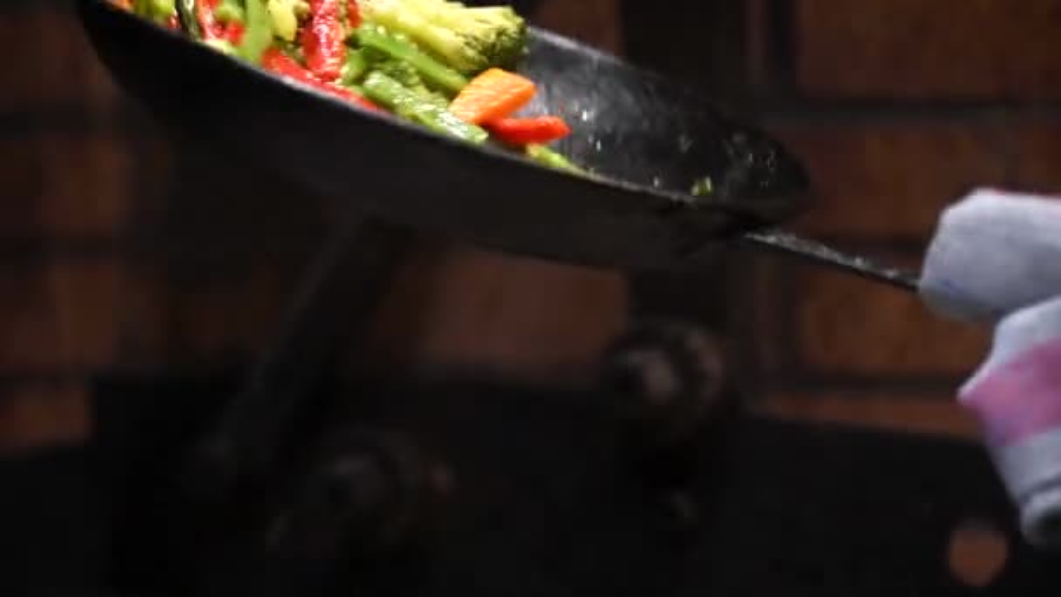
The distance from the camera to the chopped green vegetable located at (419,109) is 40 inches.
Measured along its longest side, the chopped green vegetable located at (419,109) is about 2 inches.
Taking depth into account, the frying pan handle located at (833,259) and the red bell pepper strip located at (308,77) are 9 inches apart.
